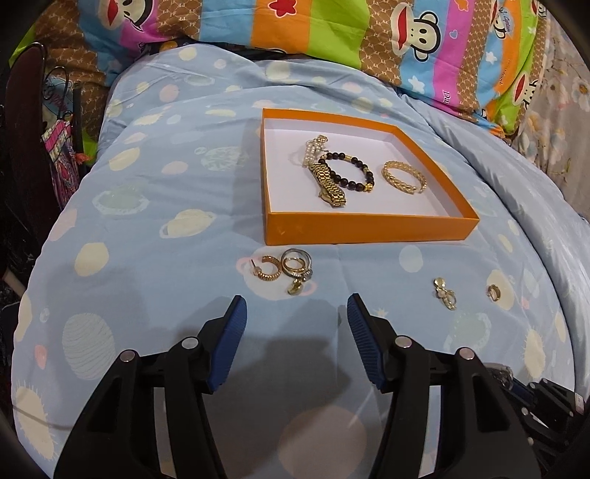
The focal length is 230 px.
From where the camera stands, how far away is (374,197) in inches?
8.42

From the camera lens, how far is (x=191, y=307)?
0.399 ft

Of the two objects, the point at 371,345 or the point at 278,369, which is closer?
the point at 371,345

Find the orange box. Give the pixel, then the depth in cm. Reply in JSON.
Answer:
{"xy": [368, 228], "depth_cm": 15.8}

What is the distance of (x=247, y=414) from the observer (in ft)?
0.290

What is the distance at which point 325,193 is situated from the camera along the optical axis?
7.83 inches

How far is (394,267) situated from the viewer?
0.160m

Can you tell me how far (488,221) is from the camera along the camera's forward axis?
233 millimetres

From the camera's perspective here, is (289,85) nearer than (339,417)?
No

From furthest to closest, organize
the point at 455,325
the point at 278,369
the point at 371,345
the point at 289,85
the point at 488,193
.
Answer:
the point at 289,85 > the point at 488,193 > the point at 455,325 > the point at 278,369 > the point at 371,345

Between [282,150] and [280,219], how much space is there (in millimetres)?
139

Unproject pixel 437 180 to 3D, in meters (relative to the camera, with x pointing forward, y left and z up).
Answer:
(0.230, -0.173, 0.071)

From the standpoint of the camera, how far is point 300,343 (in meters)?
0.118

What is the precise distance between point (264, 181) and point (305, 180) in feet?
0.185

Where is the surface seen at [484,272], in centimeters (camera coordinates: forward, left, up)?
(16.9, -19.1, -3.3)

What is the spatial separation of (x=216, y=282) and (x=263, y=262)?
34 millimetres

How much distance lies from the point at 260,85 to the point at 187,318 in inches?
18.04

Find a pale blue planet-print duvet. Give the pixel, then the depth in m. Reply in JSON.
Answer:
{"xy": [155, 192], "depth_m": 0.179}

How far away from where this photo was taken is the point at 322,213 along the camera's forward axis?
0.142m
